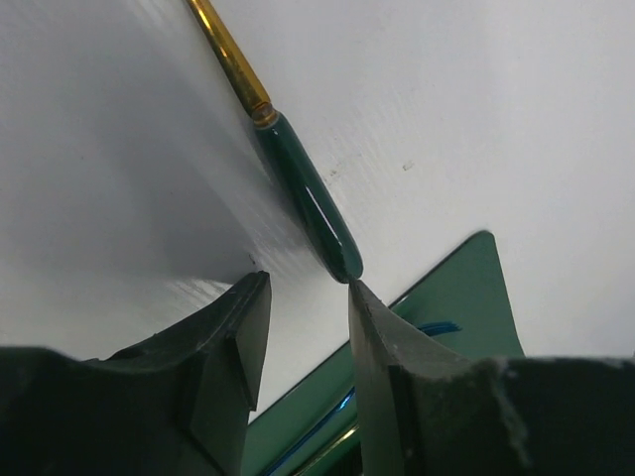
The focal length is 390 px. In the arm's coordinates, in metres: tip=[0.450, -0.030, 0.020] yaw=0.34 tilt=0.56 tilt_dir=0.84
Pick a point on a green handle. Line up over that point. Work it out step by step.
Green handle: at (324, 225)
Spot straight below the gripper: (298, 268)
Offset right in the image ≈ 0.007 m
Offset up in the image ≈ 0.024 m
Image right, in the arm's axes = (cos(yaw), sin(yaw)) = (cos(0.34), sin(0.34)) = (0.943, 0.333)
Image up, in the arm's axes = (-sin(yaw), cos(yaw)) = (-0.333, 0.943)
Move = offset right * image right + offset up * image up = 0.007 * (0.943, 0.333) + 0.024 * (-0.333, 0.943) = (-0.001, 0.025) m
New position = tip + move = (0.450, -0.030) + (-0.001, 0.025) = (0.449, -0.005) m
Distance to move = sqrt((-0.001)^2 + 0.025^2) = 0.025 m
Lined up before the move (within 0.02 m)? 0.025 >= 0.02, so no
